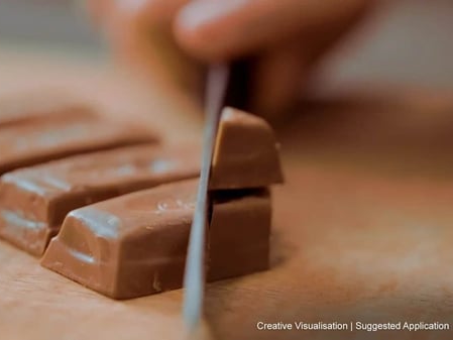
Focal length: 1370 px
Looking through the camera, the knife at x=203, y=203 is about 27.2cm away.
